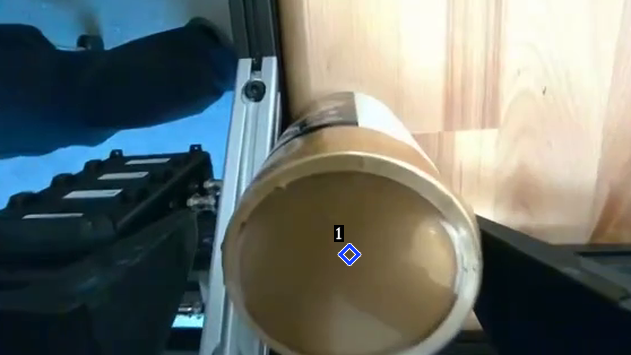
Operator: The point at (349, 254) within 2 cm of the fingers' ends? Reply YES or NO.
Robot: NO
